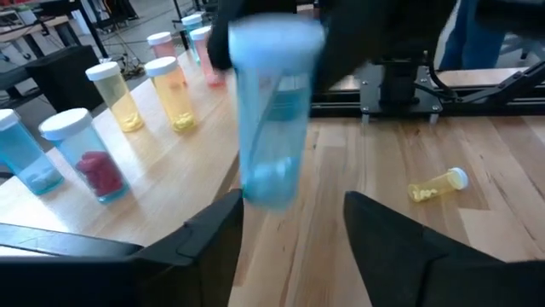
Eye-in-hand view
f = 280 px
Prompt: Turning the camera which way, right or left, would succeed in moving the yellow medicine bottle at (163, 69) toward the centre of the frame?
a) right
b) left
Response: b)

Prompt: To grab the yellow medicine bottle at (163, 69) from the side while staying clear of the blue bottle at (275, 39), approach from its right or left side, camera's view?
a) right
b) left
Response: b)

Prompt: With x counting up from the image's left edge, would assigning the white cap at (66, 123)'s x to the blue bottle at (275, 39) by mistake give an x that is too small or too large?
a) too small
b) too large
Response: a)

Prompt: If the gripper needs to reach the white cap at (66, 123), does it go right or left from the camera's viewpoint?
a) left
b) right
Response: a)

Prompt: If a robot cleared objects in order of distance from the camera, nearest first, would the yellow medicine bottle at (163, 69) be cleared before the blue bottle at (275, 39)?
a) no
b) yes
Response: a)

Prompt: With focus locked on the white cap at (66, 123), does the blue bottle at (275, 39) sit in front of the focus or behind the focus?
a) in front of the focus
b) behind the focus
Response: a)

